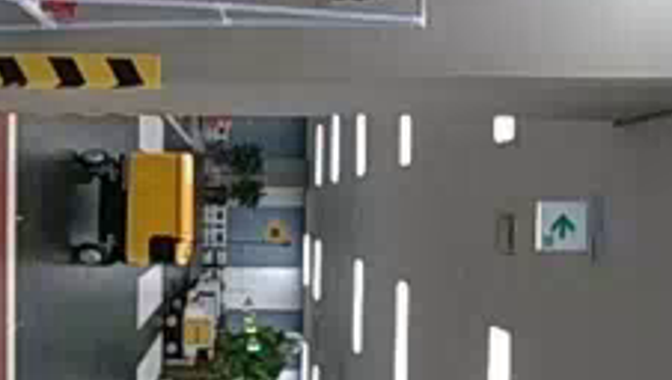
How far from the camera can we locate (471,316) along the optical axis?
4.751m

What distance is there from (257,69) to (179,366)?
7168 millimetres

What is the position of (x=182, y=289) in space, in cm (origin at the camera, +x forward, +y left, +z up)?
(1002.7, 245.8, -159.8)

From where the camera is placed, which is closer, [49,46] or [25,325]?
[49,46]

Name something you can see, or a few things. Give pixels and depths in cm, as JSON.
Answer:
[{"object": "yellow cart", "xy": [162, 209], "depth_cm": 393.5}, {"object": "green arrow sign", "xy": [563, 227], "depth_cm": 313.0}]

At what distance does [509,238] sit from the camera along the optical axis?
13.478ft

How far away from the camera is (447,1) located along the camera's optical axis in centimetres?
210.5

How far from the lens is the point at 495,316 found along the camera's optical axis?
14.163 feet

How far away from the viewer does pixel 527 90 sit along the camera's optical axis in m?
2.327

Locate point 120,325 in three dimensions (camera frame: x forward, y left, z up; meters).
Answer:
(5.433, 1.905, -1.200)

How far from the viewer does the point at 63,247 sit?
3739 mm

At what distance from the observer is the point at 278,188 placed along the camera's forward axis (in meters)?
10.678

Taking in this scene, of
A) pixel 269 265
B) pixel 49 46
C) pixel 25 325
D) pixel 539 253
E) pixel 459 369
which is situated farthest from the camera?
pixel 269 265

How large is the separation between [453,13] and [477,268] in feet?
9.283

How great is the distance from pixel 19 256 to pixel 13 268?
111mm

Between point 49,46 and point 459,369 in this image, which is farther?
point 459,369

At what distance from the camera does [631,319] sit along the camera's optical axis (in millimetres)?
2914

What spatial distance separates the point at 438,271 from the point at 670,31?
3.491 metres
